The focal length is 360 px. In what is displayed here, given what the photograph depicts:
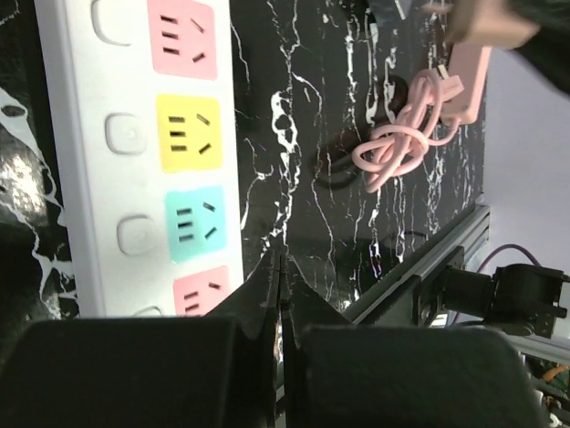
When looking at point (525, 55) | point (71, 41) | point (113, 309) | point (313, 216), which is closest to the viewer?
point (71, 41)

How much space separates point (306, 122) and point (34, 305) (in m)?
0.206

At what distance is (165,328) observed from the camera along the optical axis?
0.034 metres

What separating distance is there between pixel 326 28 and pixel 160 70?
0.180 meters

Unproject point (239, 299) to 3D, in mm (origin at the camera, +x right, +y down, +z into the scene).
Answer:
(-12, 22, 92)

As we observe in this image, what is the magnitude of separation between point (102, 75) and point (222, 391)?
0.447 ft

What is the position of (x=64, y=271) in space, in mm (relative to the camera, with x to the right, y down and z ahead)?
(-99, 26, 158)

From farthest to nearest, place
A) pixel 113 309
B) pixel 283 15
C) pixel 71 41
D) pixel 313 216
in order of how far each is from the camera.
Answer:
1. pixel 313 216
2. pixel 283 15
3. pixel 113 309
4. pixel 71 41

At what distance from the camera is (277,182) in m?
0.256

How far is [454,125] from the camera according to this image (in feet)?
1.513

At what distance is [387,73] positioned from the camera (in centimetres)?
36.2

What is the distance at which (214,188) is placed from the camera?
0.178 metres

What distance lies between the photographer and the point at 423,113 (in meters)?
0.384

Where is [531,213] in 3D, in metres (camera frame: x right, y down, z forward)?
(0.496, -0.002, 0.709)

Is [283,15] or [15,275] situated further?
[283,15]

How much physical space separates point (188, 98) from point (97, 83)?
0.131 ft

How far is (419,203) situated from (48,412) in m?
0.474

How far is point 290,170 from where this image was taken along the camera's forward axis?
0.871 feet

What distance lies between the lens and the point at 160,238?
0.519ft

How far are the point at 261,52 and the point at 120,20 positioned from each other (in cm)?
11.2

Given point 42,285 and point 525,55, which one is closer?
point 42,285

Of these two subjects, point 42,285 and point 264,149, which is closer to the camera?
point 42,285

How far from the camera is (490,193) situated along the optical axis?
0.743m
